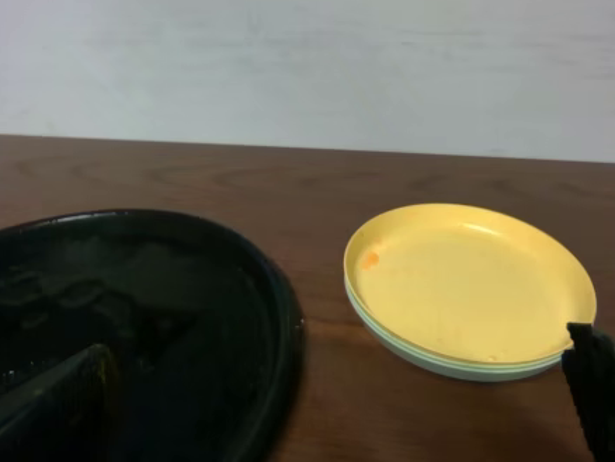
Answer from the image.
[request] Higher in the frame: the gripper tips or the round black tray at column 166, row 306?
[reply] The round black tray at column 166, row 306 is higher in the frame.
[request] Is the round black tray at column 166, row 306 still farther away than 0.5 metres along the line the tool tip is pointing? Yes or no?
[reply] No.
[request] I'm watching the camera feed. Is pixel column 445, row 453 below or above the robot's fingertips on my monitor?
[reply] In the picture, pixel column 445, row 453 is below the robot's fingertips.
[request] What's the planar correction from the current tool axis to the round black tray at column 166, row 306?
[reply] Shift 0.129 metres left and 0.147 metres down.
